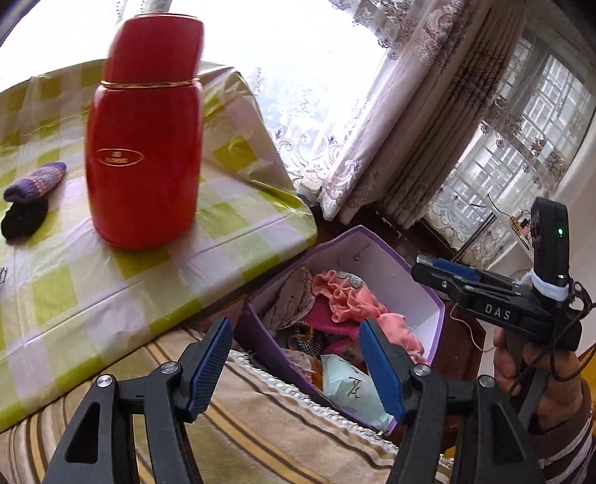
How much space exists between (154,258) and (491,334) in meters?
1.915

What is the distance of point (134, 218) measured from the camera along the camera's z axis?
0.189 metres

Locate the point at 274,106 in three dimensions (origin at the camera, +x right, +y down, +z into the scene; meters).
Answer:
(-0.089, -0.523, 0.825)

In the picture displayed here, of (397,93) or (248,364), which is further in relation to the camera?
(397,93)

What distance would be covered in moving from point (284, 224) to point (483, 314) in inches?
10.55

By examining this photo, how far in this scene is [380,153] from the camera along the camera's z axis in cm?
108.0

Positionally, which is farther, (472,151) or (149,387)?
(472,151)

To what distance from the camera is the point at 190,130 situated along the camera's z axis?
0.613ft

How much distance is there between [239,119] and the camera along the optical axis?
0.355 m

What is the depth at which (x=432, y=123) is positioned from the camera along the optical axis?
130.8 cm

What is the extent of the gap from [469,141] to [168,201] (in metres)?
1.683

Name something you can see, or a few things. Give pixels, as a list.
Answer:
- bench [83,284]

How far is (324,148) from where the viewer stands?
1.216 meters

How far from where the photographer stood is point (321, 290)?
0.370 metres

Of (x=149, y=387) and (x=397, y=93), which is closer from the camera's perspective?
(x=149, y=387)

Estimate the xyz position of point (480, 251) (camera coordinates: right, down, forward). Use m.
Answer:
(1.486, 0.054, 1.566)

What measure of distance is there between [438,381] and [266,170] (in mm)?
364

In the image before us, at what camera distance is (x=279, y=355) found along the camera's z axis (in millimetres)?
237
